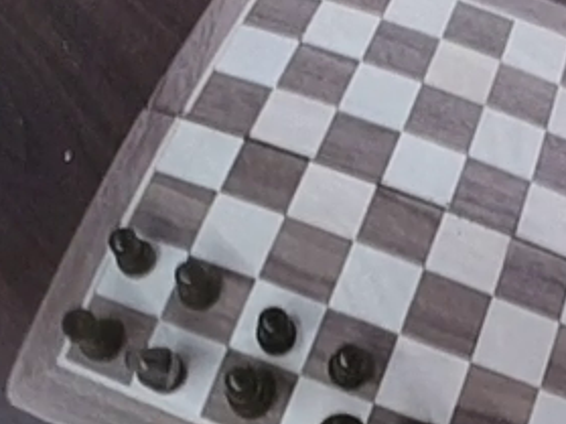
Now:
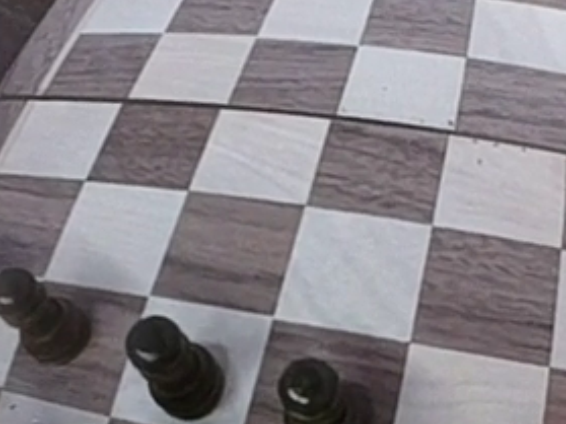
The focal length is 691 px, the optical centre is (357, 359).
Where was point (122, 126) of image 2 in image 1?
[244, 158]
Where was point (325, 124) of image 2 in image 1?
[372, 189]
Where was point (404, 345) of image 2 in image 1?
[396, 335]
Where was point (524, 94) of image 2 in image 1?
[496, 189]
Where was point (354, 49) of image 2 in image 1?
[398, 134]
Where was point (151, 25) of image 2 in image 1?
[265, 77]
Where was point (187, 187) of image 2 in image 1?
[285, 213]
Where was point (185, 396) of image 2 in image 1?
[276, 344]
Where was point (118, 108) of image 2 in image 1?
[241, 143]
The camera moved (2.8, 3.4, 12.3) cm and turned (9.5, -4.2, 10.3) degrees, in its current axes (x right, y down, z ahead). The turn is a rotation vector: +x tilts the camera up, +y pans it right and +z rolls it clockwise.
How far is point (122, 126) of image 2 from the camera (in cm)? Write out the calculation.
In image 1: (244, 158)
Lens distortion: too large to triangulate
Depth: about 17.6 cm
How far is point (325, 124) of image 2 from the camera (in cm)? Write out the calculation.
In image 1: (372, 189)
Lens distortion: too large to triangulate
Depth: about 17.1 cm
